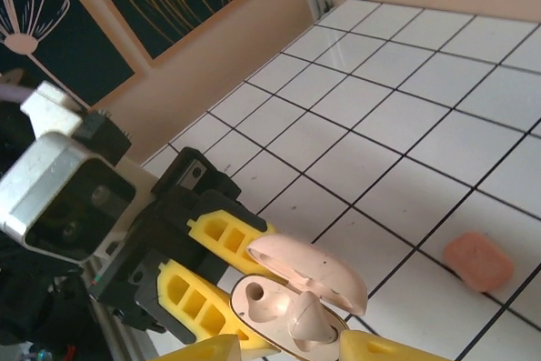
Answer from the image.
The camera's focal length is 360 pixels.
In terms of distance from the viewer, the earbud is, compared with the tile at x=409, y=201, closer.
The horizontal direction the earbud must move in the image to reach the tile is right.
If the robot picked up the tile, it would carry it to the charging case at x=264, y=300 by moving it to the left in the frame.
Toward the tile, the earbud must move in the image in this vertical direction: up.
The way the charging case at x=264, y=300 must go, vertically in the frame, to land at the tile is up.
